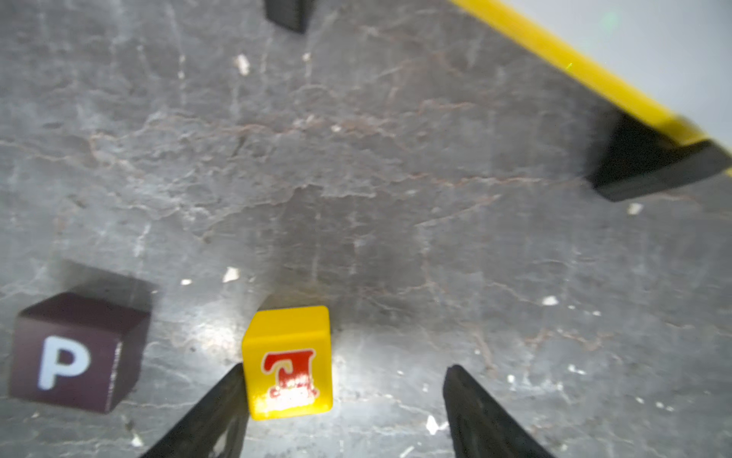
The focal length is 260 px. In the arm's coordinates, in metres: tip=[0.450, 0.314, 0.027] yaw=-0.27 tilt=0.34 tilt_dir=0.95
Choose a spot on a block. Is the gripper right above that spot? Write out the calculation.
Block: pixel (80, 337)
Going straight down, the gripper lands at: (350, 352)
Error right in the image: about -0.088 m
Error up in the image: about 0.020 m
Image right, in the arm's axes = (cos(yaw), sin(yaw)) = (cos(-0.27), sin(-0.27)) = (0.964, -0.267)
Image up, in the arm's axes = (-sin(yaw), cos(yaw)) = (0.267, 0.964)
Move = error right * image right + error up * image up = -0.088 * (0.964, -0.267) + 0.020 * (0.267, 0.964) = (-0.079, 0.043) m
Goal = tip + move = (0.450, 0.314) + (-0.079, 0.043) = (0.371, 0.357) m
Distance to move = sqrt((-0.079)^2 + 0.043^2) = 0.090 m
Lined up (within 0.02 m)? 0.090 >= 0.02, so no
